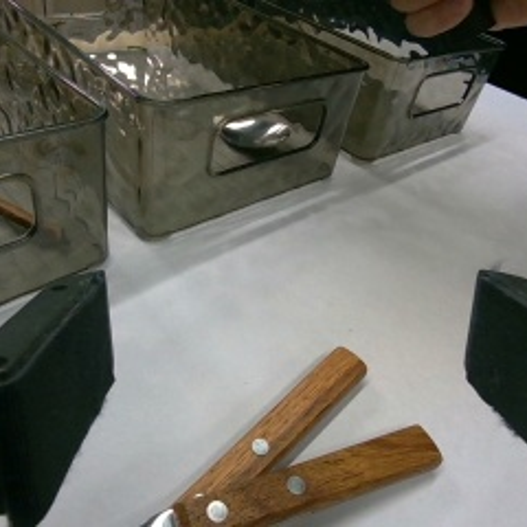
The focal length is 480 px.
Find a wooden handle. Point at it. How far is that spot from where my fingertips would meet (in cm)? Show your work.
Where the fingertips would meet: pixel (292, 295), depth ≈ 11.4 cm
Wooden handle: pixel (319, 391), depth ≈ 18.3 cm
Ahead = object depth - fingertip depth = 18.3 - 11.4 = 6.9 cm
Right of the fingertips ≈ 1.6 cm
Down from the fingertips ≈ 4.2 cm
Distance = √(ahead² + right² + down²) = √(6.9² + 1.6² + 4.2²) = 8.2 cm
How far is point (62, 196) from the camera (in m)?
0.189
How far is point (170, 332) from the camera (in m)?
0.206
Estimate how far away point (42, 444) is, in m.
0.070
